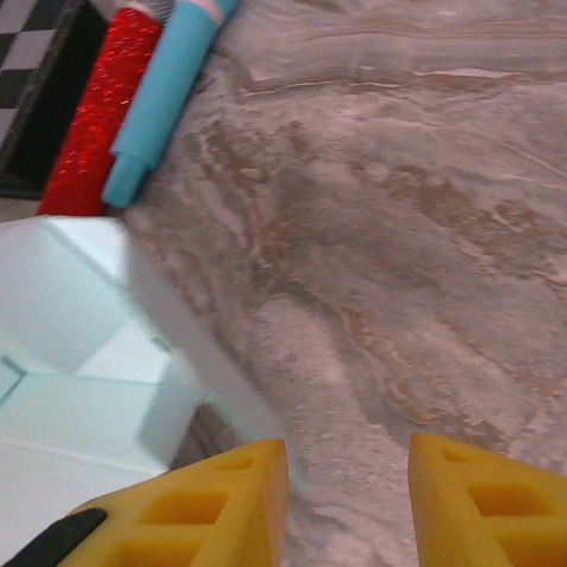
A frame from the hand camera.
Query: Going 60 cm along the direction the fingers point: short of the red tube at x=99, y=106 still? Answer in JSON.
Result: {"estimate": false}
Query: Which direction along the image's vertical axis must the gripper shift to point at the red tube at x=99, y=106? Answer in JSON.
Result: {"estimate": "up"}
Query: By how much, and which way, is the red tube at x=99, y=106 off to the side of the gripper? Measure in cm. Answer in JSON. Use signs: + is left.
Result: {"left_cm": 18}
